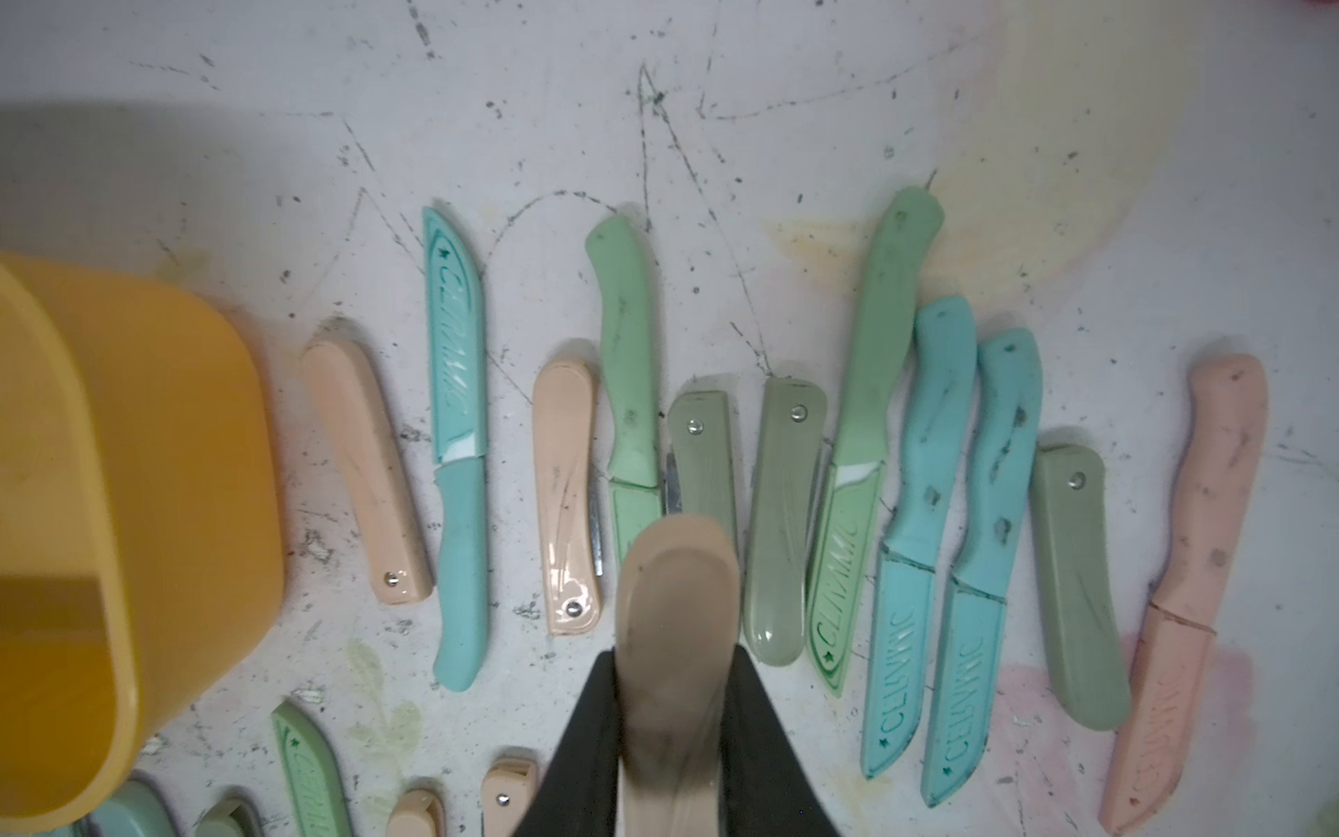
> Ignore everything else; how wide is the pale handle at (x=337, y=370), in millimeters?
21
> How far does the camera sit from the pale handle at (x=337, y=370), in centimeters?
16.9
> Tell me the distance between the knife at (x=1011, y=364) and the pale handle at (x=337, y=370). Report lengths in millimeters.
233
